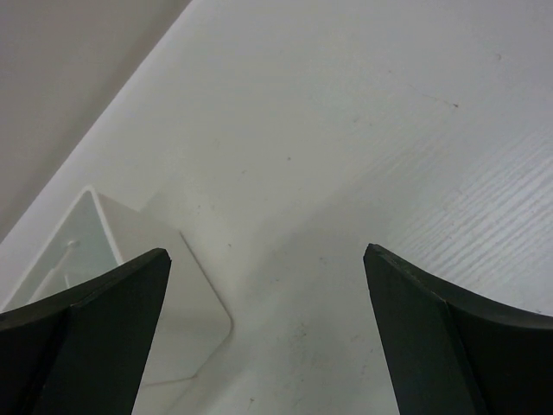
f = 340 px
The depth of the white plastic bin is 28.4 cm.
